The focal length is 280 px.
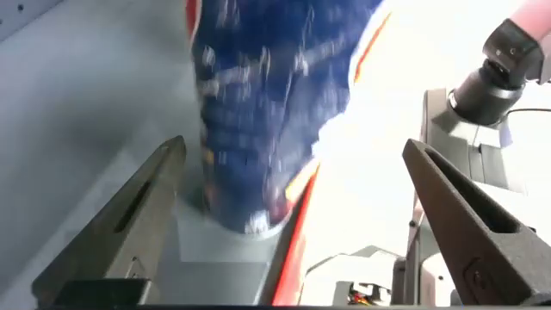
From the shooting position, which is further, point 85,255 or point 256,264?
point 256,264

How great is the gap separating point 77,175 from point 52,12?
0.189 m

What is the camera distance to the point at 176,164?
114mm

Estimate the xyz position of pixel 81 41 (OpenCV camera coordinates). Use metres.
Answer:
(-0.176, -0.109, 0.255)

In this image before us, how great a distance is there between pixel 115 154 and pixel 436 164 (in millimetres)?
202

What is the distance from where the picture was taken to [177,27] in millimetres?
286

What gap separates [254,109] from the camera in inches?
4.13

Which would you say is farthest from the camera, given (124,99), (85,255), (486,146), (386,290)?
(386,290)

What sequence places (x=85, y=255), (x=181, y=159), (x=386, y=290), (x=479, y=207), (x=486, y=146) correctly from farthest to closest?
(x=386, y=290), (x=486, y=146), (x=181, y=159), (x=479, y=207), (x=85, y=255)

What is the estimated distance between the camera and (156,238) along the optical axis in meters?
0.093

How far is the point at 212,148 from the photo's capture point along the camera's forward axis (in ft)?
0.404

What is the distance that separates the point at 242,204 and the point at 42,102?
0.615ft

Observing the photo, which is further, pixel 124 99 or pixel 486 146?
pixel 486 146

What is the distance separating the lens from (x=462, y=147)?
1.462 ft

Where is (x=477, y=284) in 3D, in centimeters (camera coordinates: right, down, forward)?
(5.8, 3.5, 8.1)

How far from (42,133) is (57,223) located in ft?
0.242

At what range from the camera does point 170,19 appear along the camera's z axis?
0.290 meters

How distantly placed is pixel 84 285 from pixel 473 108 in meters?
0.532

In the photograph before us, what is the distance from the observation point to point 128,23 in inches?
10.96

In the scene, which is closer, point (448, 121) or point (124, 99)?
point (124, 99)

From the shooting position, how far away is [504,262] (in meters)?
0.071

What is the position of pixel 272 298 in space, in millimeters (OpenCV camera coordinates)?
(-2, 83, 171)

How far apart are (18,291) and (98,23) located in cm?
23.8
